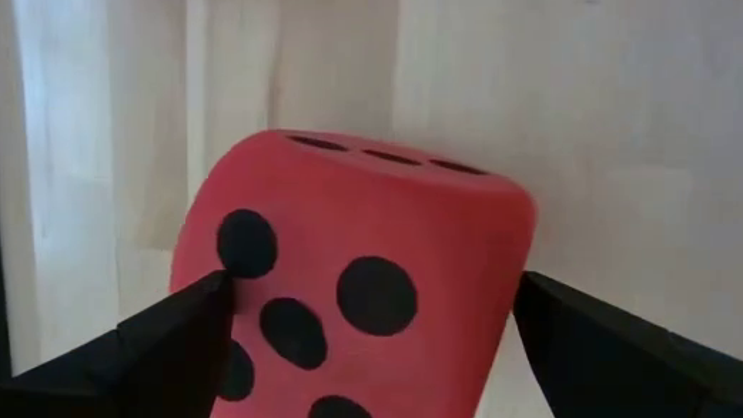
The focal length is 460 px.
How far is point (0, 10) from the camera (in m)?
0.235
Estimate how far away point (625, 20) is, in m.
0.128
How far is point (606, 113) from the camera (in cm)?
13.2
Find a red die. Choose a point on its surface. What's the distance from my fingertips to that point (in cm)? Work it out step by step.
Where the fingertips would meet: at (368, 294), depth: about 11.0 cm
Red die: at (368, 236), depth: about 9.4 cm
Ahead = object depth - fingertip depth = 9.4 - 11.0 = -1.6 cm
Right of the fingertips: about -0.1 cm
Down from the fingertips: about -1.4 cm
Distance = sqrt(ahead^2 + right^2 + down^2) = sqrt((-1.6)^2 + (-0.1)^2 + (-1.4)^2) = 2.1 cm
